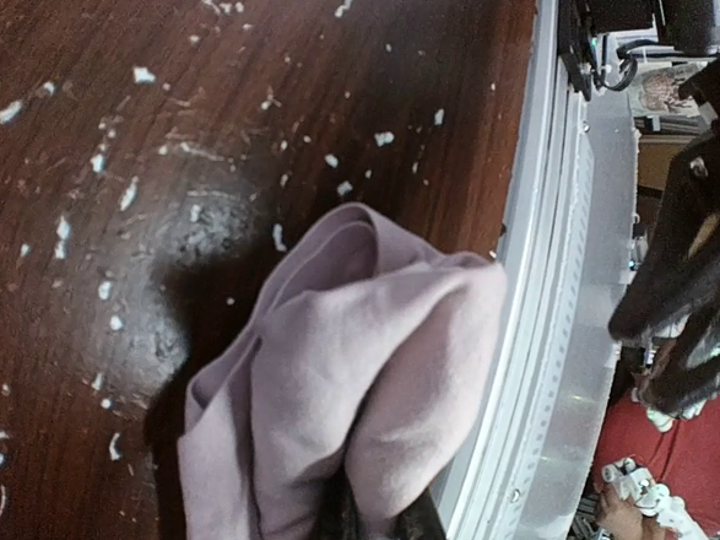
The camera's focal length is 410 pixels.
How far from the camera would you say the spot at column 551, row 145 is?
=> 9.3 inches
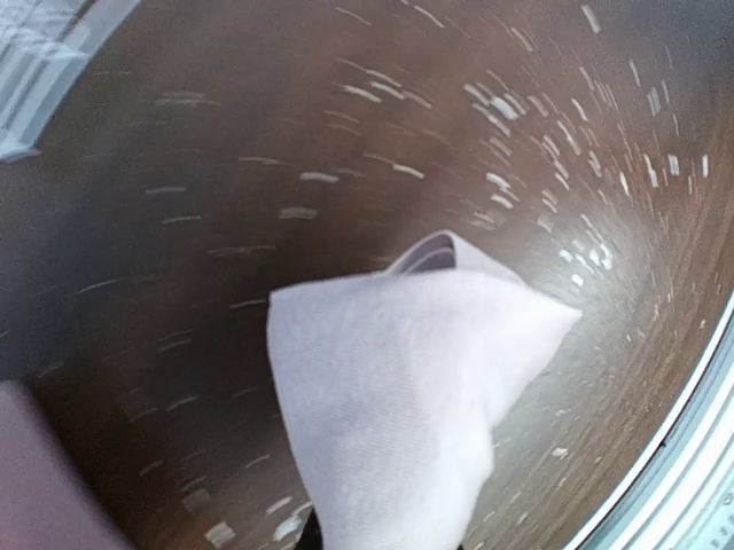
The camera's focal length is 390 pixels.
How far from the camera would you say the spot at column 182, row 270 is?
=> 6.5 inches
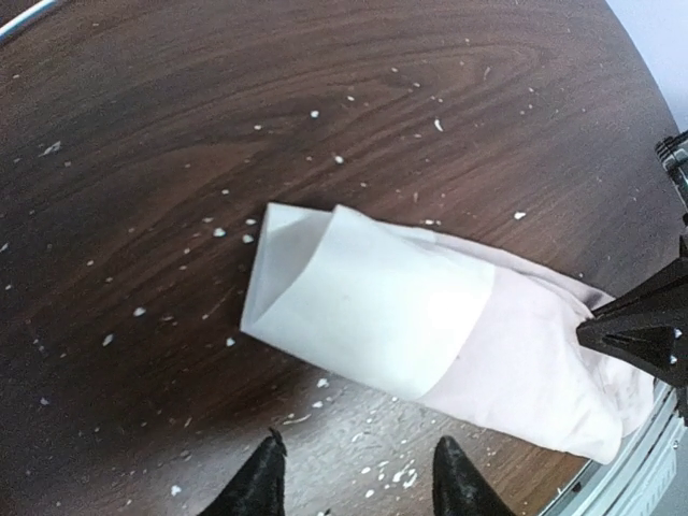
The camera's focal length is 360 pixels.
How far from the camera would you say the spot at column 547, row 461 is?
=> 7.2 inches
